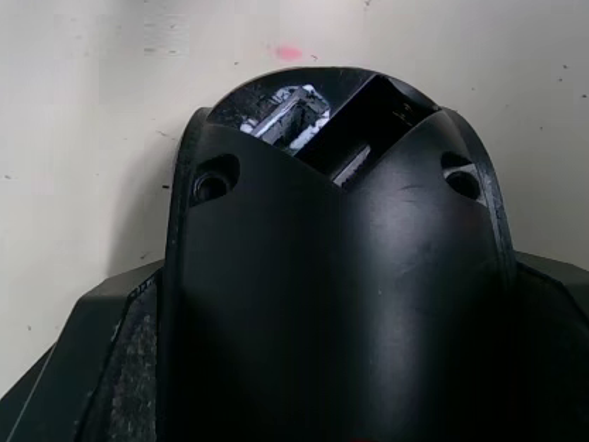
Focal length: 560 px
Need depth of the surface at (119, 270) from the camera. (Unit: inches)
4.4 inches

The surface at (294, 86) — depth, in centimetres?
10.3 centimetres

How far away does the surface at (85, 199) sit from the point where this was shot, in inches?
4.6 inches

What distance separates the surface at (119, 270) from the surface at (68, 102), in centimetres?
4.6 centimetres

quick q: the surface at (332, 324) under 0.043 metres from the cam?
nope

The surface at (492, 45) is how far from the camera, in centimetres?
13.4 centimetres

